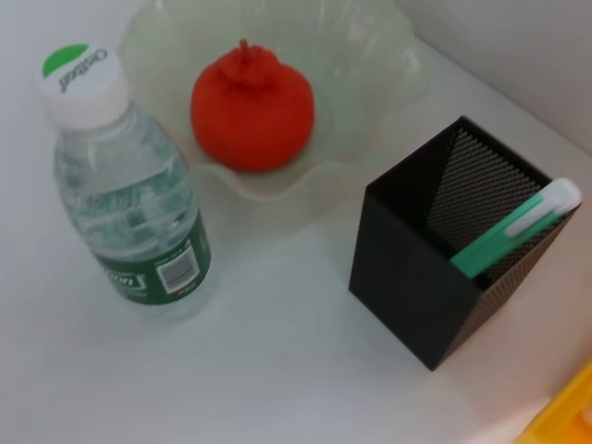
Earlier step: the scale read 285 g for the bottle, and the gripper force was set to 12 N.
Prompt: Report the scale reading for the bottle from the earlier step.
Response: 285 g

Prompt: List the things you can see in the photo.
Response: A water bottle, a pale green bowl, a red fruit-like object, a black mesh holder with a green and white item in it, and part of a yellow object on a white surface.

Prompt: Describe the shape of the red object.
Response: Round with a pointed top

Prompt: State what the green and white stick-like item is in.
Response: The green and white item is in the black mesh holder.

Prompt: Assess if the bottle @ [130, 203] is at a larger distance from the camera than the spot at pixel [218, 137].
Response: no

